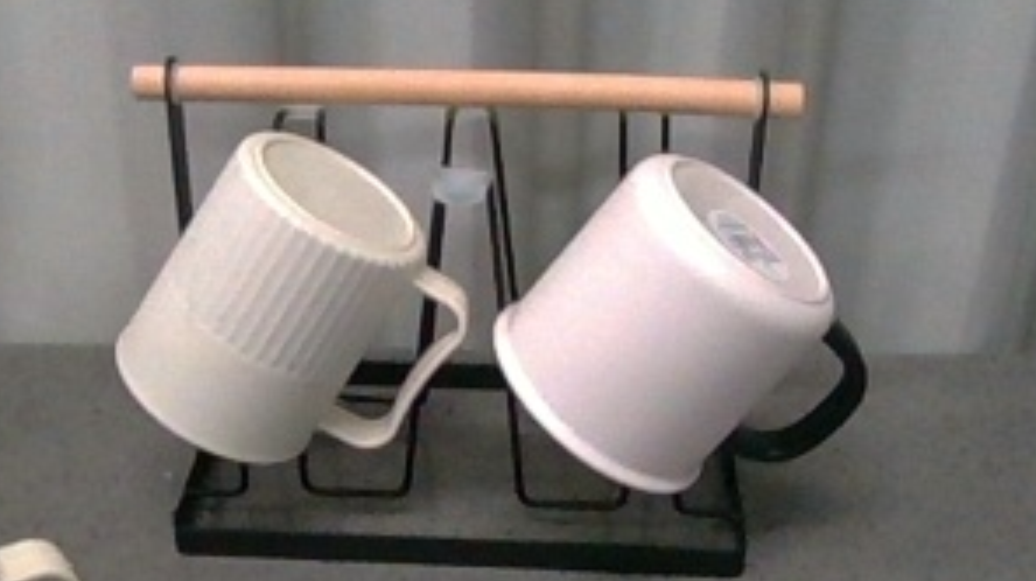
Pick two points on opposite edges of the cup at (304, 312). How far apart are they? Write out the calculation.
Physical size: about 11.4 cm
Endpoints: (217, 452), (385, 186)
Size in pixels = sqrt((385 - 217)^2 + (452 - 186)^2) = 315 px
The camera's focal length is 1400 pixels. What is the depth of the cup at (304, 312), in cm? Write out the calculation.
Distance = focal length * physical size / size in pixels = 1400 * 11.4 / 315 = 50.7 cm
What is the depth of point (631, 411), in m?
0.474
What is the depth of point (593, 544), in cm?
54.6
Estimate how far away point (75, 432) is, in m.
0.634
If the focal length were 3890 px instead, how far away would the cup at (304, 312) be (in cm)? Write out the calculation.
Distance = focal length * physical size / size in pixels = 3890 * 11.4 / 315 = 140.8 cm
